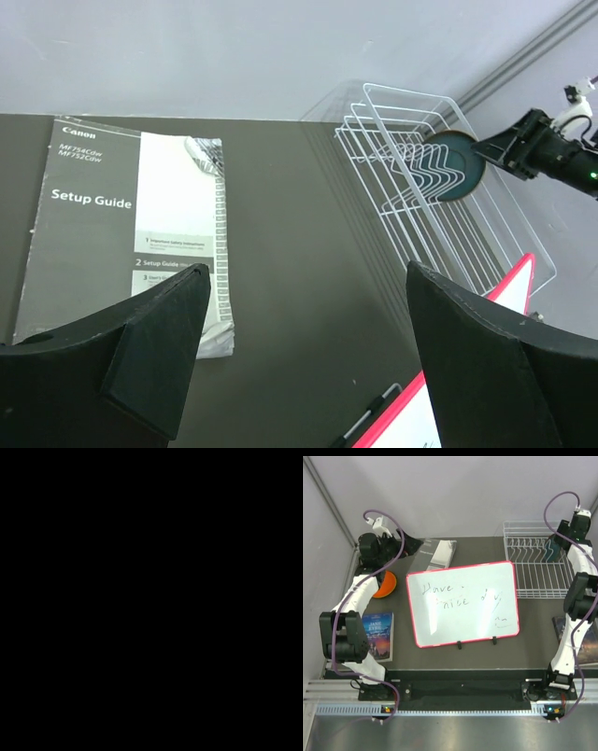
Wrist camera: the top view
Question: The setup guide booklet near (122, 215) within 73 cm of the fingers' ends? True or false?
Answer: True.

